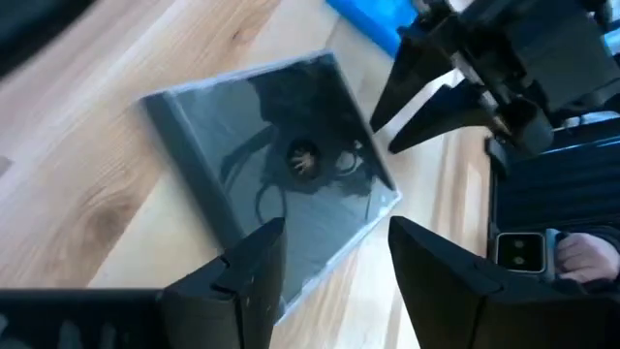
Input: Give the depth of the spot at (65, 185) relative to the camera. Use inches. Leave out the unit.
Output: 4.8
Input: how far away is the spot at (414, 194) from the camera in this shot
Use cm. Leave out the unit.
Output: 28.4
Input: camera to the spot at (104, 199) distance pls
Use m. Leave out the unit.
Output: 0.130
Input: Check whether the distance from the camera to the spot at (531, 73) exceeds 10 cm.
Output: yes
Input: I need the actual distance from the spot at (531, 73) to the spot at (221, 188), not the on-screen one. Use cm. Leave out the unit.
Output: 17.0
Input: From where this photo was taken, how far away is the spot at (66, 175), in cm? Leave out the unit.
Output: 12.4
